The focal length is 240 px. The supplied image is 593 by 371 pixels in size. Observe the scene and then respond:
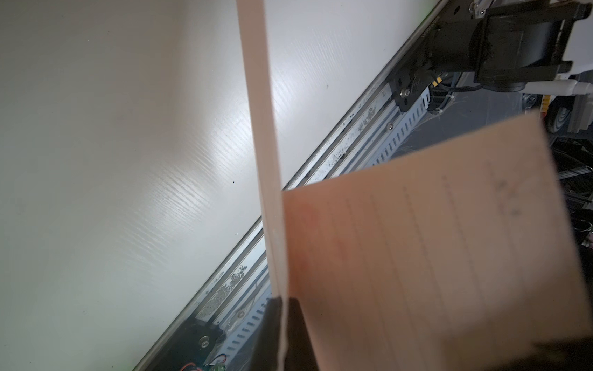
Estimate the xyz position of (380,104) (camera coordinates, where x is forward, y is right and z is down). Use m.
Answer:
(0.356, 0.125, -0.114)

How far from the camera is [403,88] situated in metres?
0.361

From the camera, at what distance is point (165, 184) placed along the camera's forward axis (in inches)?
9.09

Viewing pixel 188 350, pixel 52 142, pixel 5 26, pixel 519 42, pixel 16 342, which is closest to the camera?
pixel 5 26

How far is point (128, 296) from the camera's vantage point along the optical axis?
0.250m

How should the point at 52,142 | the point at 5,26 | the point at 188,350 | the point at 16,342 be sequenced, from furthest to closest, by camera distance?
the point at 188,350, the point at 16,342, the point at 52,142, the point at 5,26

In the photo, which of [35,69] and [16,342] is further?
[16,342]

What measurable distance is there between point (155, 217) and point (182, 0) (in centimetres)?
19.0

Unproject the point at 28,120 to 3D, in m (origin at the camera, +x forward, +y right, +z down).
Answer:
(0.161, -0.200, -0.045)

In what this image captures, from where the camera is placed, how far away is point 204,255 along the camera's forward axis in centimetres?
28.4

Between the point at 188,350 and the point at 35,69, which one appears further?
the point at 188,350

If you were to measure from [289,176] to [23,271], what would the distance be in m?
0.269

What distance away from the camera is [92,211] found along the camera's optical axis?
204mm

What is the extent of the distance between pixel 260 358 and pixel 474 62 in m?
0.405

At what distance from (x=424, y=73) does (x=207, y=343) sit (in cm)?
47.8

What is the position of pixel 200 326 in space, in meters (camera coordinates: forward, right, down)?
(0.310, -0.128, 0.174)

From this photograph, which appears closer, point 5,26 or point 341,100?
point 5,26

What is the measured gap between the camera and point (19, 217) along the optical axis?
17.7 centimetres

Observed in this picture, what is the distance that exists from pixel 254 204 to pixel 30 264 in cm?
21.1

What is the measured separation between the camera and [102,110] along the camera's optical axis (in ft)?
0.599

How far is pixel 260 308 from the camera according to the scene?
0.364 metres

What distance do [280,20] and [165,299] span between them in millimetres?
320

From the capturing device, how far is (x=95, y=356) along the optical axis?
25.3cm
